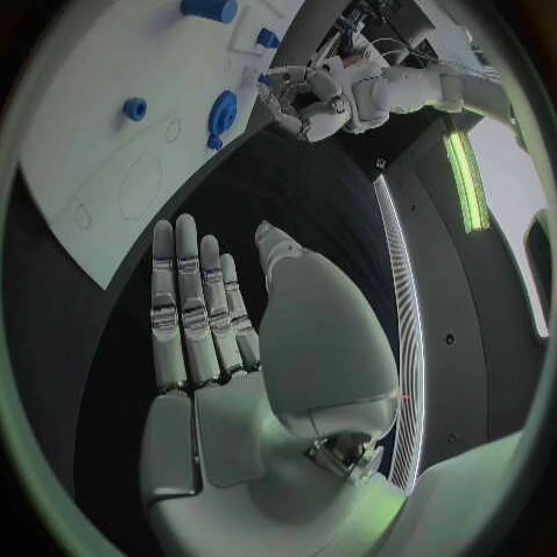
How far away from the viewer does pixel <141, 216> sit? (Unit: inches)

I'd say 5.6 in.

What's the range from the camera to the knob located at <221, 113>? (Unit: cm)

Its depth is about 17.0 cm.

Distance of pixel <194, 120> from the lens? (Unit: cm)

It's about 14.0 cm away.

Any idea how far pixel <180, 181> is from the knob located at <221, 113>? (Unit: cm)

Straight line: 10.2 cm.

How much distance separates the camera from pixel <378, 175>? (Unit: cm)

It's 265.8 cm away.

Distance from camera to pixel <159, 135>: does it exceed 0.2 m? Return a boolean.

False

